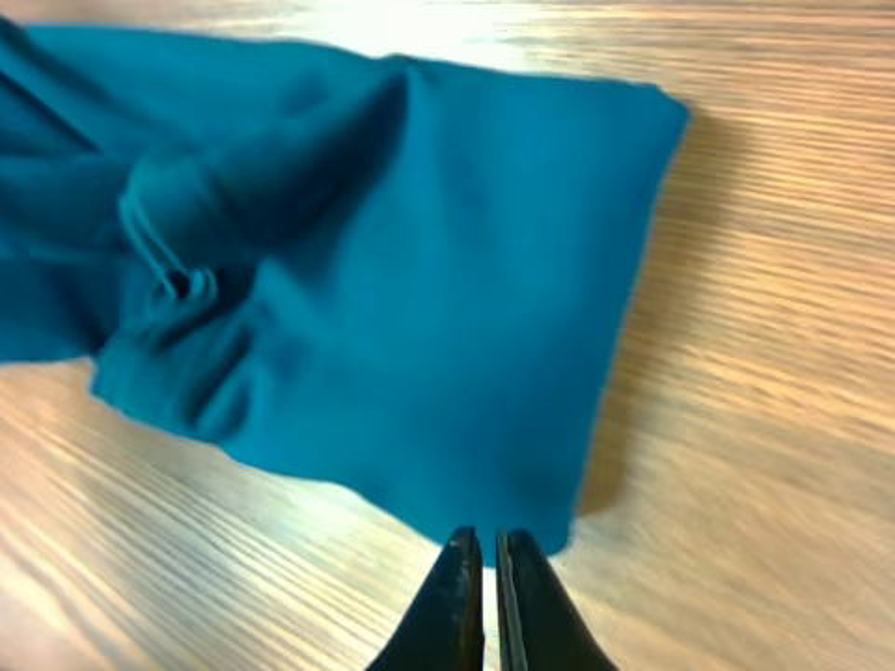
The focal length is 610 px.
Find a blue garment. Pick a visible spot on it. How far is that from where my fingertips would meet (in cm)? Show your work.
Where the fingertips would meet: pixel (500, 555), depth ≈ 9.5 cm
Blue garment: pixel (323, 232), depth ≈ 23.9 cm
Ahead = object depth - fingertip depth = 23.9 - 9.5 = 14.4 cm
Right of the fingertips ≈ -7.0 cm
Down from the fingertips ≈ -7.5 cm
Distance = √(ahead² + right² + down²) = √(14.4² + (-7.0)² + (-7.5)²) = 17.7 cm
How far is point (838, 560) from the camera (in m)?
0.175
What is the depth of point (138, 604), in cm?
33.8
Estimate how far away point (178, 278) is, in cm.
25.9
